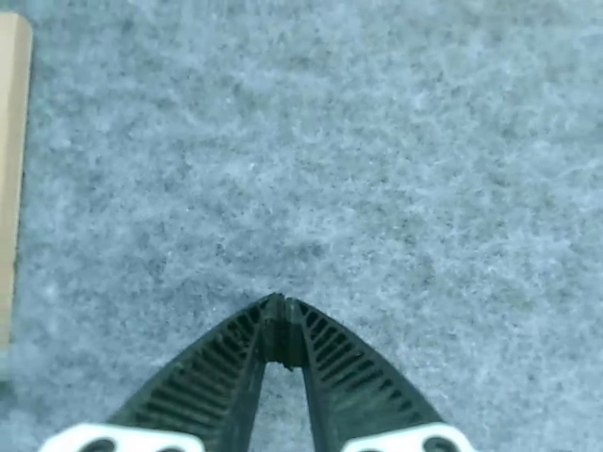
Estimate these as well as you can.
pixel (437, 272) distance to camera ... 0.13 metres
direct distance pixel (304, 253)–pixel (273, 209) ... 0.02 metres
extra camera distance pixel (273, 209) compared to pixel (243, 396) ... 0.05 metres
Distance (pixel (243, 396), pixel (437, 272)) ... 0.07 metres
pixel (304, 253) depth (from camera) ... 0.13 metres
